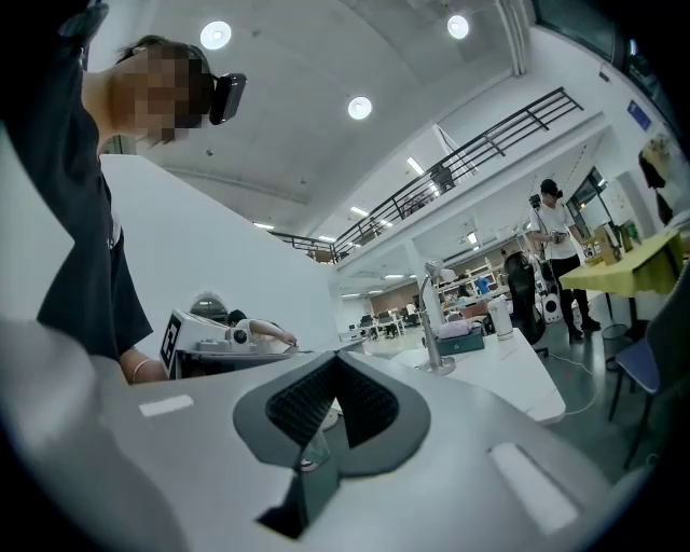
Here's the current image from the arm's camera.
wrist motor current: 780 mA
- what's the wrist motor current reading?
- 780 mA
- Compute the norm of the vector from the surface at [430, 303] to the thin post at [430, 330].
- 8.6 feet.
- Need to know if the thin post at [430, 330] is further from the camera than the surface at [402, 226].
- No.
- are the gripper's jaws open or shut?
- they look mostly closed, with the tips meeting or nearly so.
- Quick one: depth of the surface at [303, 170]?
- 15.2 feet.
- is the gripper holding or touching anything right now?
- it doesn't seem to be holding any object.
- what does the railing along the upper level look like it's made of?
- dark painted metal
